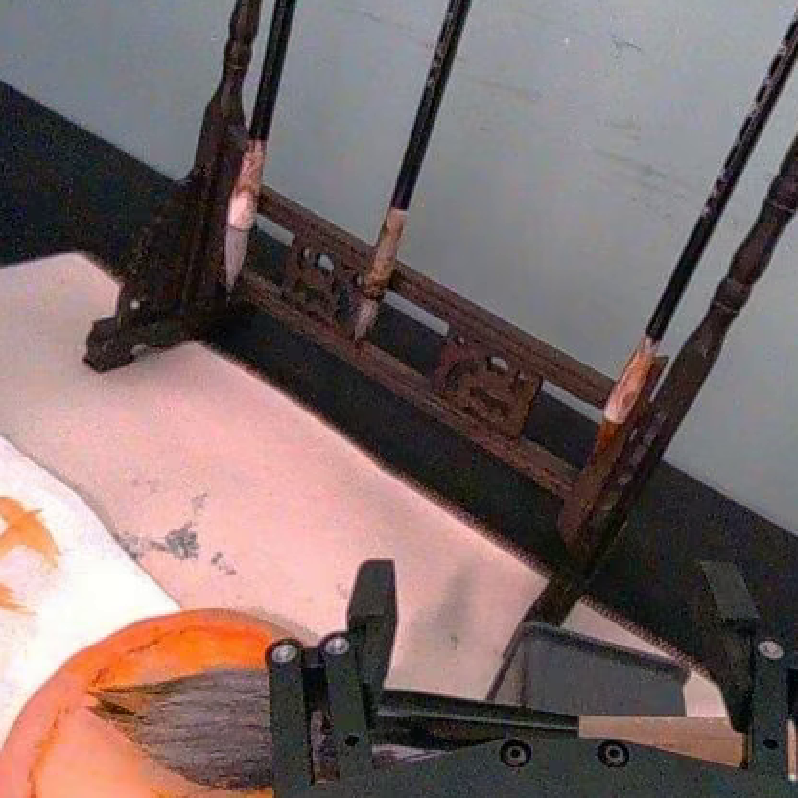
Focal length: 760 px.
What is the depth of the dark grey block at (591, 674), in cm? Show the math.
Physical span ≈ 6.2 cm
Endpoints: (505, 662), (684, 687)
Span in the image = √((684 - 505)² + (687 - 662)²) = 181 px
Distance = focal length · physical span / span in the image = 760 · 6.2 / 181 = 26.0 cm
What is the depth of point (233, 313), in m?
0.44
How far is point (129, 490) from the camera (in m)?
0.32
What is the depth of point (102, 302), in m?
0.43
